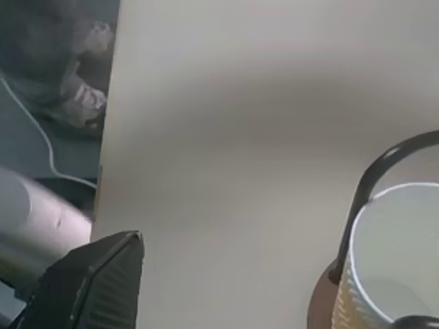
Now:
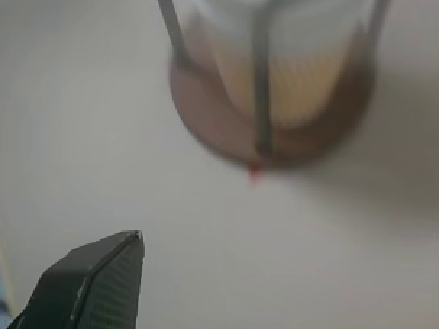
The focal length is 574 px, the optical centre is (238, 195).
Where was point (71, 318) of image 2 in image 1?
on the gripper
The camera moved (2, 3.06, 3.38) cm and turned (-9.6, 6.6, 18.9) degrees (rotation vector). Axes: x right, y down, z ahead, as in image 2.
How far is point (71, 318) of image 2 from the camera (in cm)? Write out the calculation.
Same point in image 1: it moves with the camera, so can't triangulate
Depth ~ 6.9 cm
